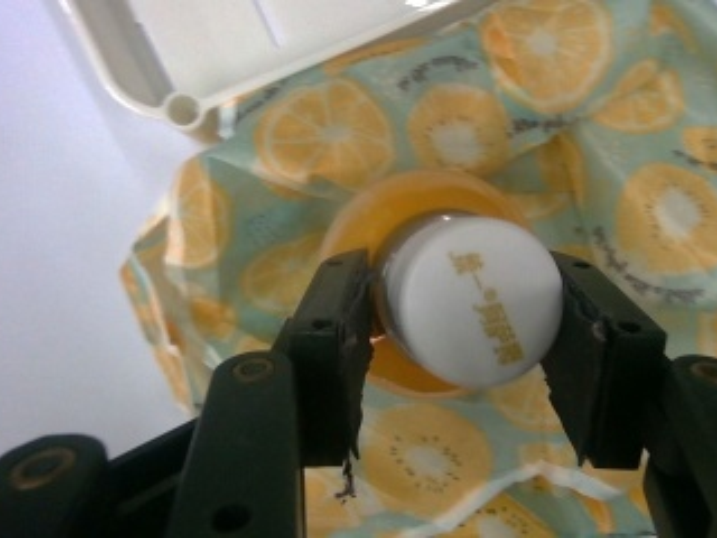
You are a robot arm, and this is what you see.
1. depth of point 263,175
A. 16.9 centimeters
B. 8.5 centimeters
A
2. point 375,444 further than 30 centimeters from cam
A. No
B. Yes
A
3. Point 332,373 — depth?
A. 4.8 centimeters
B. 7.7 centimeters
B
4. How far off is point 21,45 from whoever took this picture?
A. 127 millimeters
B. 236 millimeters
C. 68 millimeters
B
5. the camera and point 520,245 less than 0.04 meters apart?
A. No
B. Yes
A
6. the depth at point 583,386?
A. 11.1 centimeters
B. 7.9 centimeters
B
